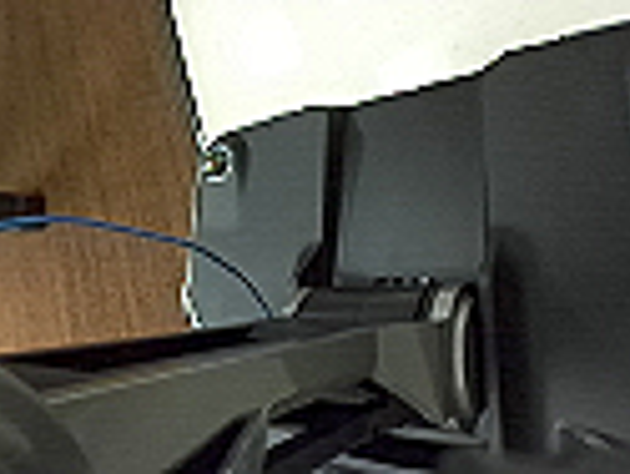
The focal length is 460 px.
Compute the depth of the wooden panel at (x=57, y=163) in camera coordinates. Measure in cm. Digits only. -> 136.5
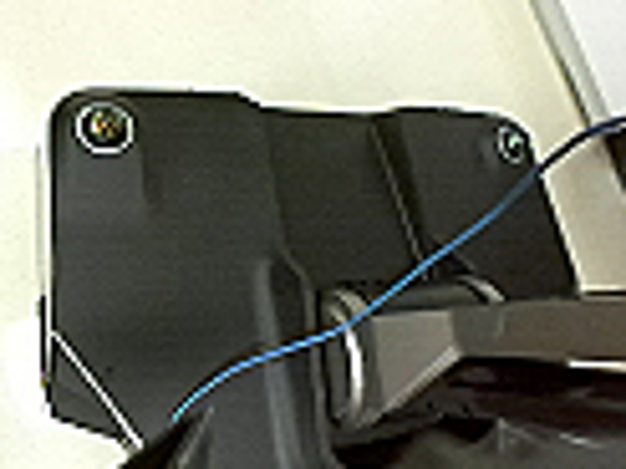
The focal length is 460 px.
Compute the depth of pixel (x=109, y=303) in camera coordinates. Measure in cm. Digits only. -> 40.3
